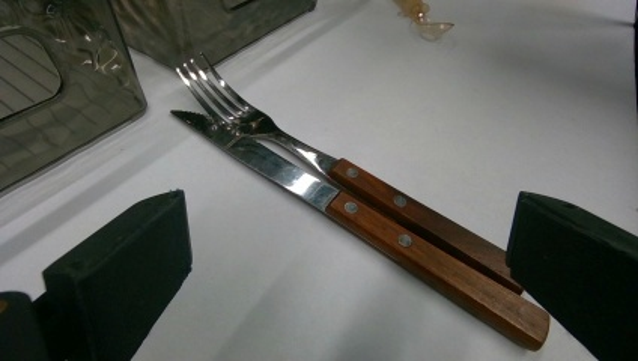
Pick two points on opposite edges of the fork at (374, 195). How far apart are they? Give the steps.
Physical size ~ 21.9 cm
Edges: (177, 66), (521, 291)
Apparent size = sqrt((521 - 177)**2 + (291 - 66)**2) = 411 px
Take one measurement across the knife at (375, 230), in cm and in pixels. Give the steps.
Physical size ~ 19.8 cm
Edges: (186, 112), (545, 336)
Apparent size = sqrt((545 - 186)**2 + (336 - 112)**2) = 423 px
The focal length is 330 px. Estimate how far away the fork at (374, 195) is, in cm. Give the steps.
Distance = focal length * physical size / apparent size = 330 * 21.9 / 411 = 17.6 cm
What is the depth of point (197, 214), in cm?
14.9
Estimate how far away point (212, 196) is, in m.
0.156
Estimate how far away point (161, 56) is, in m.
0.206
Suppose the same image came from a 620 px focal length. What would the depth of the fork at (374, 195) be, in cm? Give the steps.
Distance = focal length * physical size / apparent size = 620 * 21.9 / 411 = 33.0 cm
